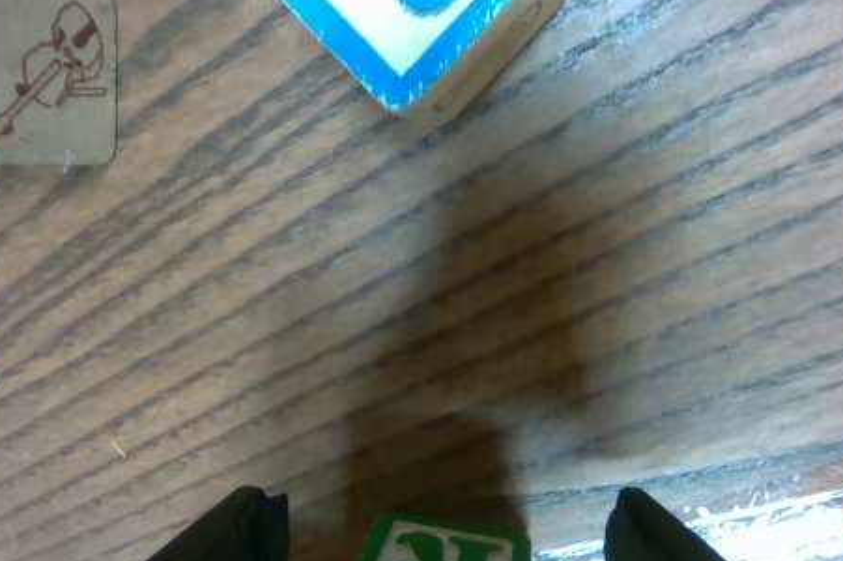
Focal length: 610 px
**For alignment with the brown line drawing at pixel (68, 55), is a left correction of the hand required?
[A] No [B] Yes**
[B]

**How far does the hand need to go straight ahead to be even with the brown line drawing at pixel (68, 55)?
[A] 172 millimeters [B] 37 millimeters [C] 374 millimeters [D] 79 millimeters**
[B]

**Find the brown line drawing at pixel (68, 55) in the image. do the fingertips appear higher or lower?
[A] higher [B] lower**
[B]

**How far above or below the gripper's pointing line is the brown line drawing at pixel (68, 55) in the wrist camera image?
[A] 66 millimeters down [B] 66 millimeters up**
[B]

